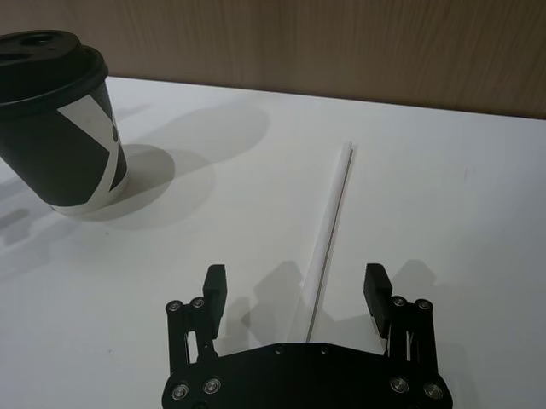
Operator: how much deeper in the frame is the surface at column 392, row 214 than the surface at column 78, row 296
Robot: 4.6 cm, approximately.
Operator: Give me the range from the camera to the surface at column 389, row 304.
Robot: Maybe 14.8 cm.
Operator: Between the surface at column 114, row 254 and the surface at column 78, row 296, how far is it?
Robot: Somewhere around 3.3 cm.
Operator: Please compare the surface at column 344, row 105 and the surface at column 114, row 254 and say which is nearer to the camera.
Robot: The surface at column 114, row 254 is in front.
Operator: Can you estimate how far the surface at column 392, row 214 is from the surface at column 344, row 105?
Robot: Looks like 15.0 cm.
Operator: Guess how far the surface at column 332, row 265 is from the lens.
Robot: About 21.6 cm.
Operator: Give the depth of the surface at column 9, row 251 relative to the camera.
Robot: About 22.4 cm.
